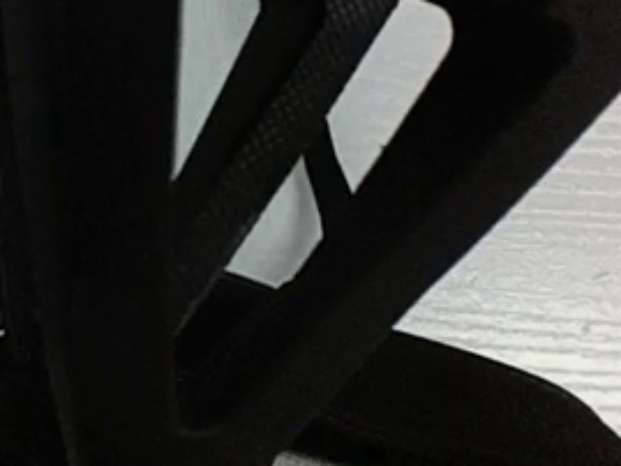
Prompt: How much distance separates the camera from the spot at (132, 409)?
Response: ~69 millimeters.

Prompt: What's the as-the-crow-flies distance from the spot at (285, 298) to the spot at (527, 275)?
Response: ~146 millimeters.

Prompt: Given 30 millimeters, is the spot at (234, 434) nearer the camera than that?
Response: No.

